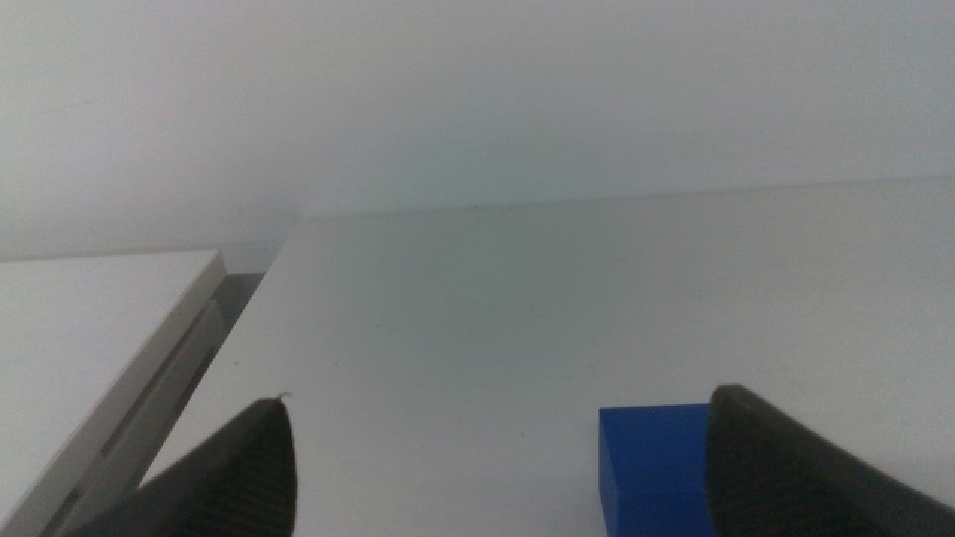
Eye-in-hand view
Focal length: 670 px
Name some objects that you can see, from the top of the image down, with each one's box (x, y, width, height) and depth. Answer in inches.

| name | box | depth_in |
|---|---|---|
| white drawer cabinet | [0, 252, 225, 285] | 18.3 |
| blue box | [600, 404, 115, 133] | 11.0 |

